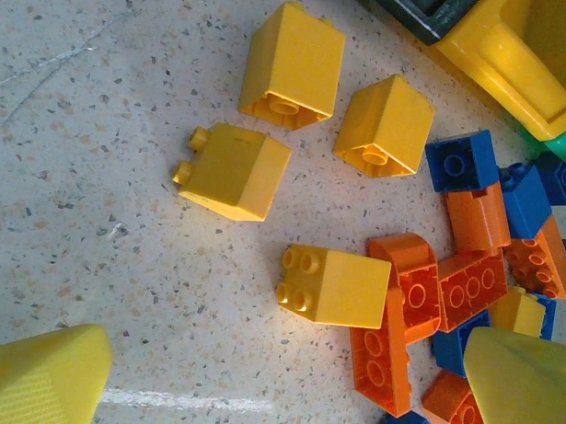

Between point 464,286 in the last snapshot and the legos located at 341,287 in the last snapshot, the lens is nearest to the legos located at 341,287 in the last snapshot.
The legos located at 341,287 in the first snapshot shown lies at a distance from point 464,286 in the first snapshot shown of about 0.101 m.
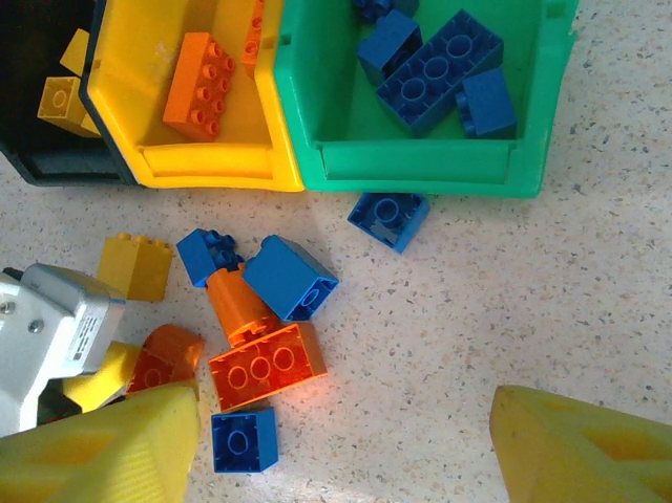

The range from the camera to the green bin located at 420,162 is 0.198 m.
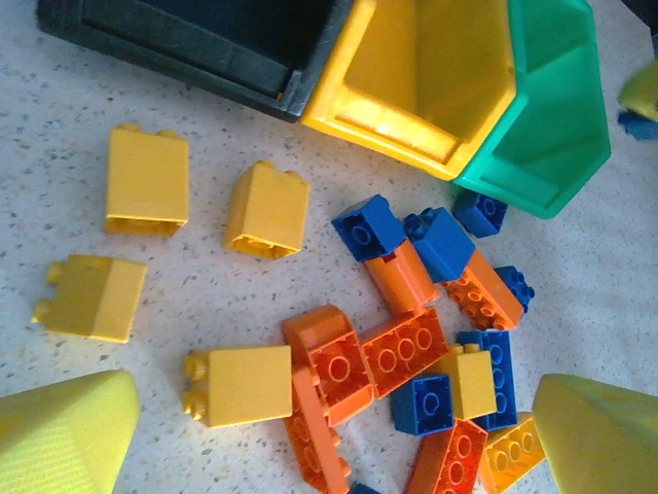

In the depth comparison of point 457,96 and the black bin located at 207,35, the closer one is the black bin located at 207,35.
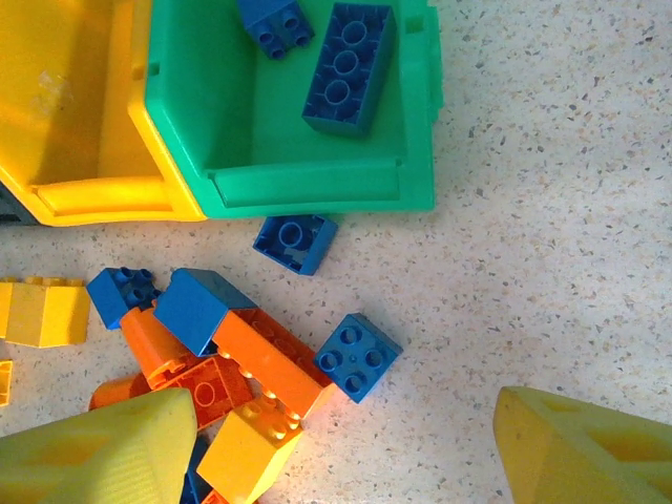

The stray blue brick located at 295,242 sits 0.219 m from the camera.
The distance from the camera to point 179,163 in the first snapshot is 0.144 m.
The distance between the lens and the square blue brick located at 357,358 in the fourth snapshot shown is 0.200 m.
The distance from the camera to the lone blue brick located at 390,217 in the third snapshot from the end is 0.222 m.
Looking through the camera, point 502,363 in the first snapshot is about 0.079 m away.
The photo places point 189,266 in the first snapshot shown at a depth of 0.154 m.
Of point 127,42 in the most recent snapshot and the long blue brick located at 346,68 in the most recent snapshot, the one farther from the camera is point 127,42 in the most recent snapshot.
